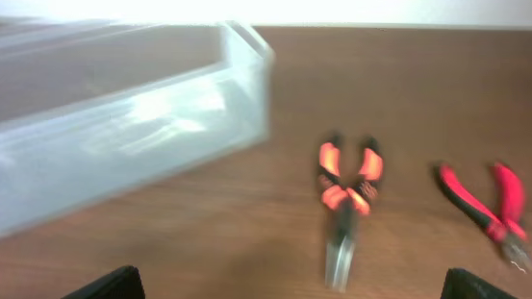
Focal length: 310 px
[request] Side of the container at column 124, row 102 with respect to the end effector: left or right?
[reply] left
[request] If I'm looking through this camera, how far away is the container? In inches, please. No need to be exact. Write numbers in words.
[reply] nine inches
